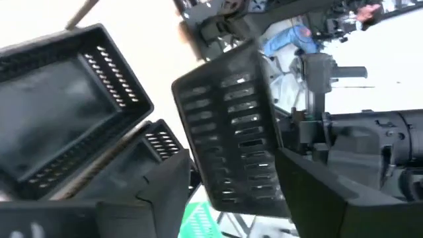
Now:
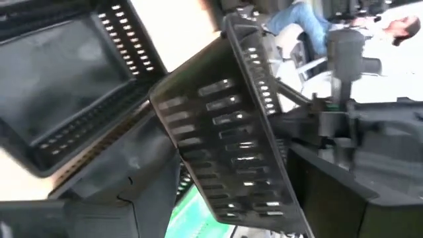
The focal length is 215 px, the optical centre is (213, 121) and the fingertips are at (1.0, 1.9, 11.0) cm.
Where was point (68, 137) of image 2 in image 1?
[56, 171]
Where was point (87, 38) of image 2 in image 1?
[75, 77]
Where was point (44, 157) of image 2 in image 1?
[32, 191]
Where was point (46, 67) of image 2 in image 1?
[36, 106]
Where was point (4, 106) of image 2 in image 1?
out of view
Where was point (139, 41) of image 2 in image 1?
[123, 77]
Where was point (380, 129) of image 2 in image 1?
[349, 132]
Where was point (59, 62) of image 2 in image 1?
[48, 100]
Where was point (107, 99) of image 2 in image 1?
[95, 131]
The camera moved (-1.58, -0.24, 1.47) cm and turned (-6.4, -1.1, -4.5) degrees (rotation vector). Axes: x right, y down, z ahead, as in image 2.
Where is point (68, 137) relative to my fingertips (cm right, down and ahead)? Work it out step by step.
Match in image 1: (56, 171)
Lens distortion: small
With the camera's turn undone = (56, 171) rotated by (6.4, 1.1, 4.5) degrees = (62, 134)
Shift in x = 62 - 68 = -6 px, too small to triangulate
Estimated depth ≈ 19.6 cm
Right of the camera ≈ -13.4 cm
Down from the camera ≈ 1.5 cm
From the fingertips = (right, down, depth) - fingertips = (-13.4, 1.5, 19.6) - (1.0, 1.9, 11.0) = (-14.4, -0.4, 8.6) cm
Would the fingertips close on that exact spot? no
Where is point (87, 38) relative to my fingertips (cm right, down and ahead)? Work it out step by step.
Match in image 1: (75, 77)
Lens distortion: small
With the camera's turn undone = (75, 77) rotated by (6.4, 1.1, 4.5) degrees = (81, 41)
Shift in x = 81 - 87 = -6 px, too small to triangulate
Estimated depth ≈ 24.2 cm
Right of the camera ≈ -14.4 cm
Down from the camera ≈ -9.4 cm
From the fingertips = (right, down, depth) - fingertips = (-14.4, -9.4, 24.2) - (1.0, 1.9, 11.0) = (-15.4, -11.3, 13.2) cm
Would the fingertips close on that exact spot? no
